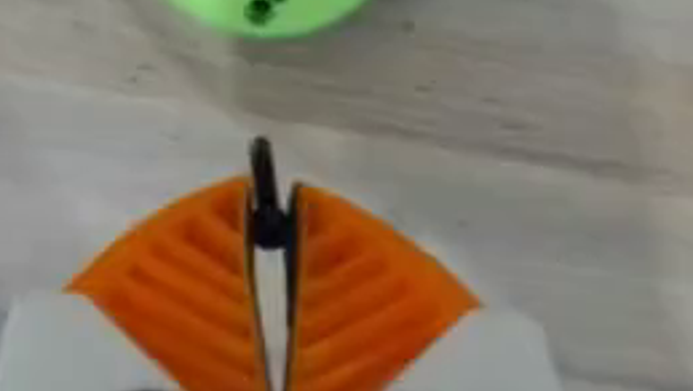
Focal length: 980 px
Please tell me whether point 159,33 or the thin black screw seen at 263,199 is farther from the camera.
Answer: point 159,33
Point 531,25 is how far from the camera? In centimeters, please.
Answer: 34.5cm
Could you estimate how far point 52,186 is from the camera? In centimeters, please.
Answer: 36.6cm
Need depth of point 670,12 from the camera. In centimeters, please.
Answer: 34.6cm
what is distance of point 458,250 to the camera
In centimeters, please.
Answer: 38.8cm
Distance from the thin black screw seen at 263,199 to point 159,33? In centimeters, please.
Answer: 17.1cm
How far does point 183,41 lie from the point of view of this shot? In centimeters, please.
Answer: 34.2cm
